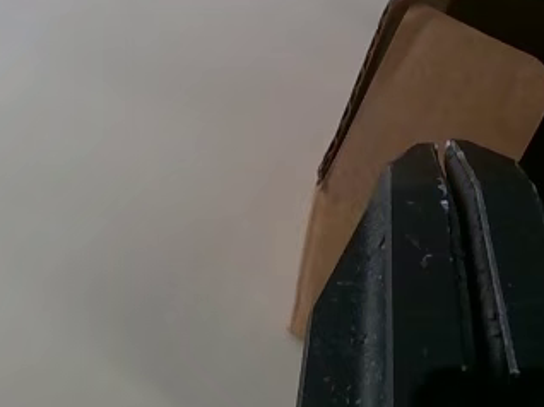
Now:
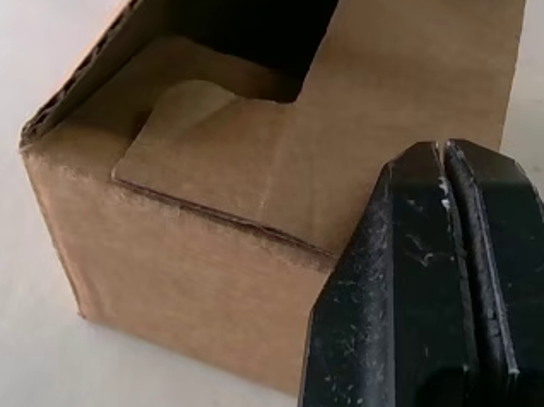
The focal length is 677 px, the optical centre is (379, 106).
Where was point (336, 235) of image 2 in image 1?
out of view
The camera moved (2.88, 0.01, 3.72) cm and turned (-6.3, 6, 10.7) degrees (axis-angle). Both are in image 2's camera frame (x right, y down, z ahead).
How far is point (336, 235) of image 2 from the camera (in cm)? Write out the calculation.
Match in image 1: out of view, so can't triangulate
Depth by eye ≈ 8.8 cm
